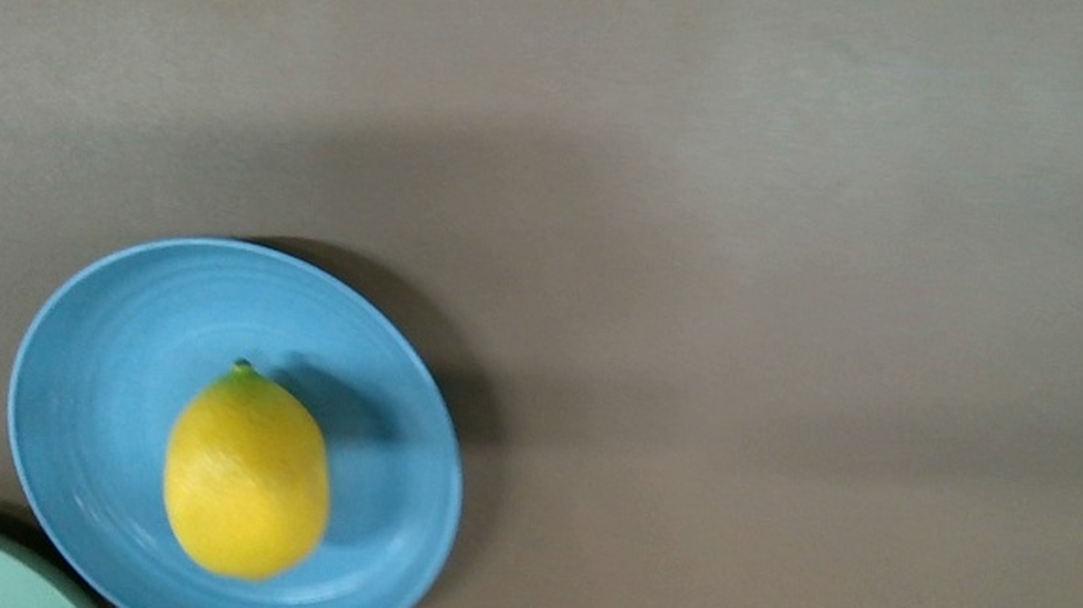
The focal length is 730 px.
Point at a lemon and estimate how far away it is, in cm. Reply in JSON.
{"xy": [247, 473], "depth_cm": 27.9}
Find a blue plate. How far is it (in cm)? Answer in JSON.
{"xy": [151, 322], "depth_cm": 31.1}
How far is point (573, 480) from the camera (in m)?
0.336
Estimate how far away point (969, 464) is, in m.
0.322
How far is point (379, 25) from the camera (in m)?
0.278
